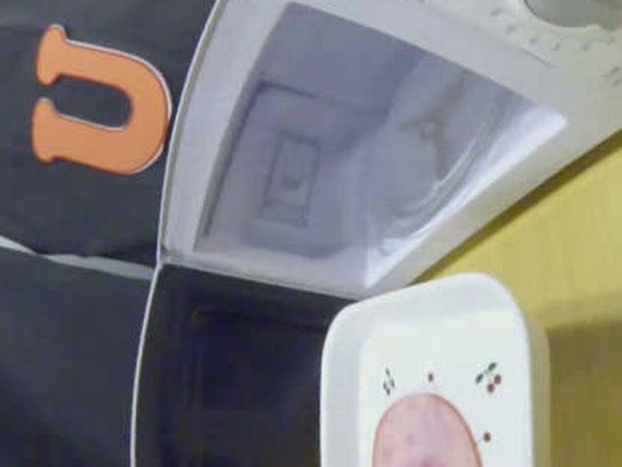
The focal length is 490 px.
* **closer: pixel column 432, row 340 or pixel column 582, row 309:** pixel column 432, row 340
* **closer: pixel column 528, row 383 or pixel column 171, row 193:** pixel column 528, row 383
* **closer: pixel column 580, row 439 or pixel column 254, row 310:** pixel column 580, row 439
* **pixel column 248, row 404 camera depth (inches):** 14.7
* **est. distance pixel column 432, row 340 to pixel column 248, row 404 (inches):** 9.0
